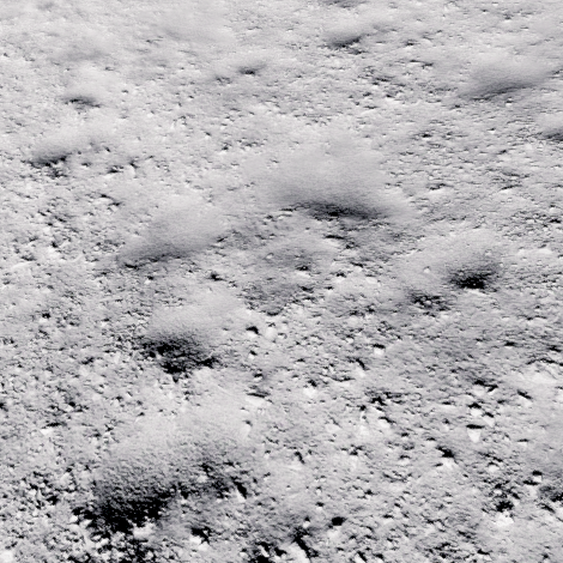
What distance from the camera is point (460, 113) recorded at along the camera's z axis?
420 cm

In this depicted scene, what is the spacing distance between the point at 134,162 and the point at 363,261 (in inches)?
119

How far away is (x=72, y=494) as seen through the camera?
2.40m

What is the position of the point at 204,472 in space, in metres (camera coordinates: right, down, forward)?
(-0.47, 1.18, 2.32)

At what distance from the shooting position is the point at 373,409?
92.9 inches

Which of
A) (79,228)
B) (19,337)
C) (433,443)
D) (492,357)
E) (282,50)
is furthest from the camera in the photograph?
(282,50)

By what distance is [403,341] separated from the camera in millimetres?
2616

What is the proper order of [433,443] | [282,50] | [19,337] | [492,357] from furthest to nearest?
1. [282,50]
2. [19,337]
3. [492,357]
4. [433,443]

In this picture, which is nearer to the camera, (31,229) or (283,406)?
(283,406)

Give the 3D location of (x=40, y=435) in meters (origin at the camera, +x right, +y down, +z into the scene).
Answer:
(-1.70, 1.09, 2.70)

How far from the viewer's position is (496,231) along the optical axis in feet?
10.1

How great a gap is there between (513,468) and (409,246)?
1764 mm

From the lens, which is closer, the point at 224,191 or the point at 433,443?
the point at 433,443

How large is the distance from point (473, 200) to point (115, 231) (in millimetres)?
3477

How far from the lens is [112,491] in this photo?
236cm

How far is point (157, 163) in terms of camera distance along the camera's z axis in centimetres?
451

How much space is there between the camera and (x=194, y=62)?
558 cm

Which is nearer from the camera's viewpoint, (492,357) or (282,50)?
(492,357)

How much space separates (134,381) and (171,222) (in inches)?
70.0

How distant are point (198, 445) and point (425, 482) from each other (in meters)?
1.39

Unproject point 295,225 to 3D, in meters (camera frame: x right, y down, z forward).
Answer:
(0.13, -0.51, 3.60)

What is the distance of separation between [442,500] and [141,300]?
8.81 feet

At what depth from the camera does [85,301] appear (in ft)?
11.4
